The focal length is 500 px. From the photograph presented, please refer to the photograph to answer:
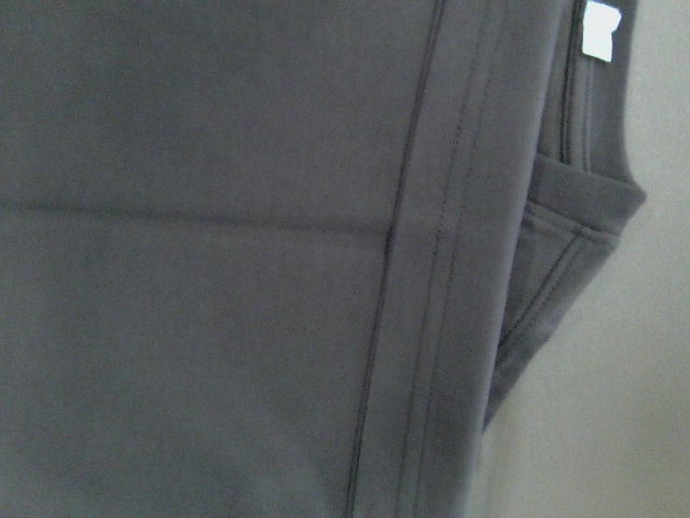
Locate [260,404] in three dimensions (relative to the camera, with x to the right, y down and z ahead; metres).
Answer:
(-0.029, 0.049, 0.168)

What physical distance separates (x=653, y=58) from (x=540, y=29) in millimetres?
45

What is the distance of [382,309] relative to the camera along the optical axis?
0.17 m

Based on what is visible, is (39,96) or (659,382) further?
(659,382)

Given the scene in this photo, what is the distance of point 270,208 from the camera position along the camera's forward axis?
0.546 ft

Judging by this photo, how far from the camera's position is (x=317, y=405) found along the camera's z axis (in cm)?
16.9

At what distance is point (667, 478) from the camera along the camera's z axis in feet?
0.60

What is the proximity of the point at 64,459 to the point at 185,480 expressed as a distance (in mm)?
40

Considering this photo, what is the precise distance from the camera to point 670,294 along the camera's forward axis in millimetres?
181

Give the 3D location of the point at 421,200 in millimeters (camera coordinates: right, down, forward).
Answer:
(25, -19, 170)

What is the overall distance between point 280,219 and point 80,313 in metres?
0.07

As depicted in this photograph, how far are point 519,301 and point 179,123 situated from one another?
13.0 cm

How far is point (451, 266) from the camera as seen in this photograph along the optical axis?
6.74 inches

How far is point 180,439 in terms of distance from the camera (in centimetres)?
16.6

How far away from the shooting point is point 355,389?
0.17 metres

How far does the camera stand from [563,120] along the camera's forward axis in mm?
174

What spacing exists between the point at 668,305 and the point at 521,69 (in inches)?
3.96

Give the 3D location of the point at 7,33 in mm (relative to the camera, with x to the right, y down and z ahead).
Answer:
(-109, -72, 159)

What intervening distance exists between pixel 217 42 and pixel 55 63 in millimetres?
52
